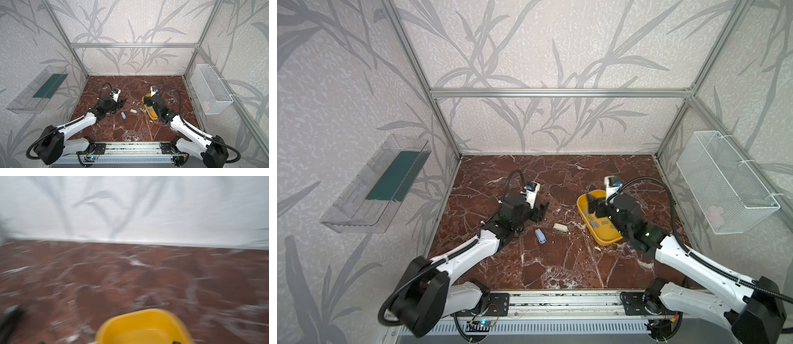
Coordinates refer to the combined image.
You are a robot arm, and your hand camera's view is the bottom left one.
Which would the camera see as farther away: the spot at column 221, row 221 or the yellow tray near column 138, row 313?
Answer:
The spot at column 221, row 221
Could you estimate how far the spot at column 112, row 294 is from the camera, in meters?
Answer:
Approx. 0.391 m
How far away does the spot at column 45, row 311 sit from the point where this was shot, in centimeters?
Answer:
Approx. 34.2 cm
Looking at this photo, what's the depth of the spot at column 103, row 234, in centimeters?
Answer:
Approx. 61.4 cm
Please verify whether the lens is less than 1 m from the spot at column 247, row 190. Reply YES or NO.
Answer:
YES
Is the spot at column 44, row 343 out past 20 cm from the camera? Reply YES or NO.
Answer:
NO
